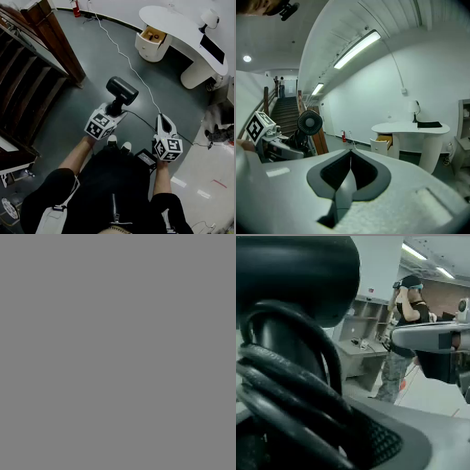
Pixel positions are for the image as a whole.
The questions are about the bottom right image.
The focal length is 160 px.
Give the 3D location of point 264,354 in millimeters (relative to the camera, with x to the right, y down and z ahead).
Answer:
(-44, 2, 71)

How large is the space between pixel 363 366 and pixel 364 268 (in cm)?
135.0

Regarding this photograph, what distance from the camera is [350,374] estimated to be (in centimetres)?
218.1

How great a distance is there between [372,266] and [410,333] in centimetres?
208.5

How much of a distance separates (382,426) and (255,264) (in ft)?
0.37

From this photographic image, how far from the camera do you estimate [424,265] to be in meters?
4.54

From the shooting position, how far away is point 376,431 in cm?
8.5

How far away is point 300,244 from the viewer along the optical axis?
0.08 m

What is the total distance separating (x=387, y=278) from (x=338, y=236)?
2414 mm

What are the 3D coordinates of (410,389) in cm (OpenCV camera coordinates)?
(89.9, 58.7, 257.2)

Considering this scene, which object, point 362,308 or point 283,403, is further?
point 362,308

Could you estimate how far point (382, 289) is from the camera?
225.0cm

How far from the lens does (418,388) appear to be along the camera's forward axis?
265.8cm

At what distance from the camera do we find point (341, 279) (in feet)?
0.32

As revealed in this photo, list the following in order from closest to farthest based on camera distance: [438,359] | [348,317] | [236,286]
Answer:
[236,286] → [438,359] → [348,317]

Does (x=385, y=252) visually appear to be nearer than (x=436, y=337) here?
No

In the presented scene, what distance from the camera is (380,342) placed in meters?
2.41
